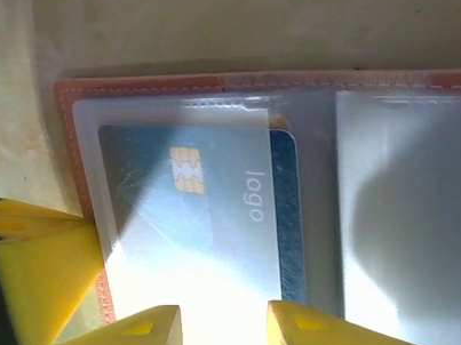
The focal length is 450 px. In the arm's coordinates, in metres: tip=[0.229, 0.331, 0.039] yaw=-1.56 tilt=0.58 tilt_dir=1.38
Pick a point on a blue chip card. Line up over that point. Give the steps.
Blue chip card: at (191, 207)
Going straight down, the gripper lands at: (267, 277)
Error right in the picture ~ -0.021 m
Error up in the picture ~ 0.014 m
Picture right, in the arm's axes = (cos(yaw), sin(yaw)) = (cos(-1.56), sin(-1.56)) = (0.011, -1.000)
Picture up, in the arm's axes = (-sin(yaw), cos(yaw)) = (1.000, 0.011)
Move = error right * picture right + error up * picture up = -0.021 * (0.011, -1.000) + 0.014 * (1.000, 0.011) = (0.014, 0.021) m
Target = tip + move = (0.229, 0.331) + (0.014, 0.021) = (0.243, 0.352) m
Distance to move = sqrt(0.014**2 + 0.021**2) = 0.025 m
Lined up to begin with (within 0.02 m)? 0.025 >= 0.02, so no
